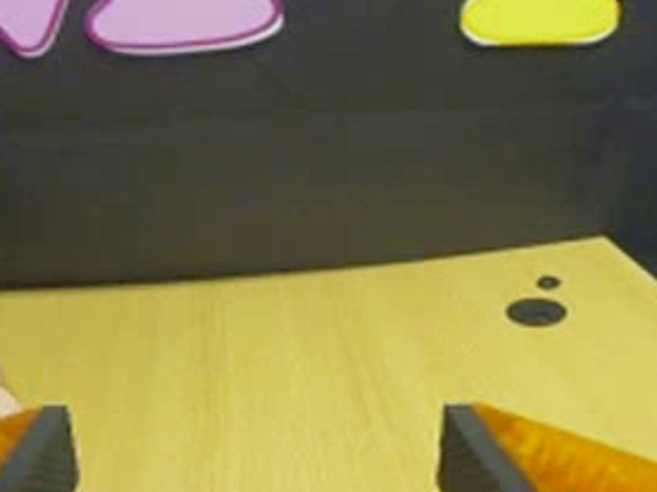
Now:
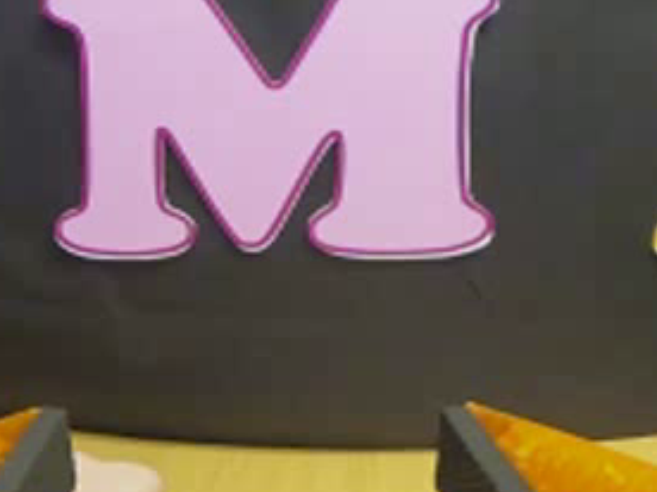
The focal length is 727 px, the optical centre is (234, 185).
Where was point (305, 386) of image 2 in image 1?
[106, 198]
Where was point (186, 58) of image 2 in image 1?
out of view
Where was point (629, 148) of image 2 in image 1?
out of view
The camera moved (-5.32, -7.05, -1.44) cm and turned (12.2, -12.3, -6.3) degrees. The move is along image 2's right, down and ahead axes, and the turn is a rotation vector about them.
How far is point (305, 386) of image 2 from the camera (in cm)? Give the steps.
Same point in image 1: (106, 198)
Lens distortion: too large to triangulate
Estimated depth: about 67.0 cm
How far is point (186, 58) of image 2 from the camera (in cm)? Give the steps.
Same point in image 1: out of view, so can't triangulate
Estimated depth: about 59.8 cm
